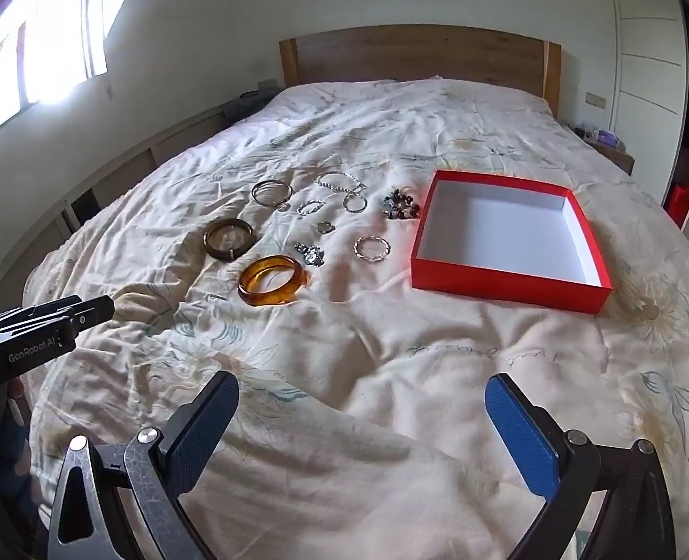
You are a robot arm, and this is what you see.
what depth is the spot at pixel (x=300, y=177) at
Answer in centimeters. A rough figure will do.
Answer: 48 cm
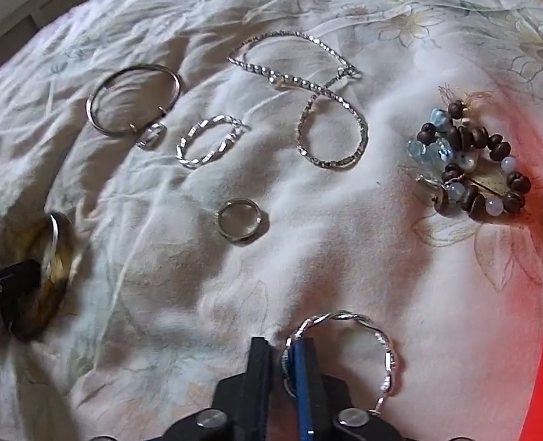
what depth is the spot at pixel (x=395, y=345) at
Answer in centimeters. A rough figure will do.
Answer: 11 cm
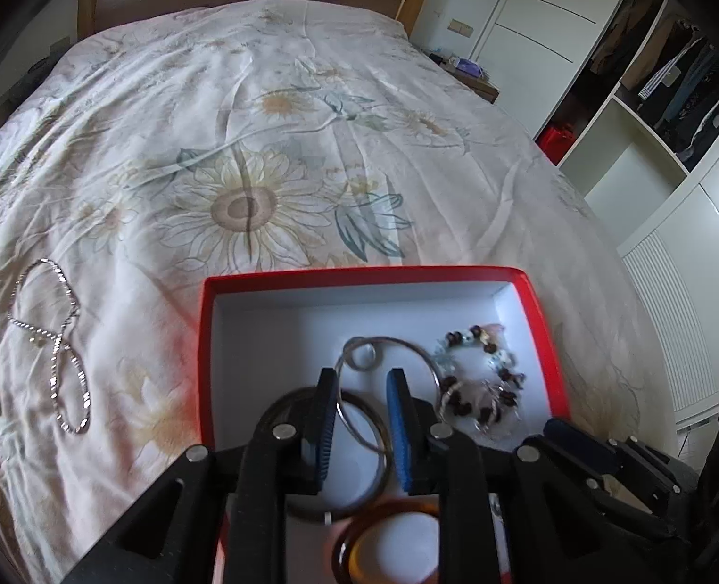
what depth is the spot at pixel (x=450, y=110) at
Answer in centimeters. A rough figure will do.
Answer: 42 cm
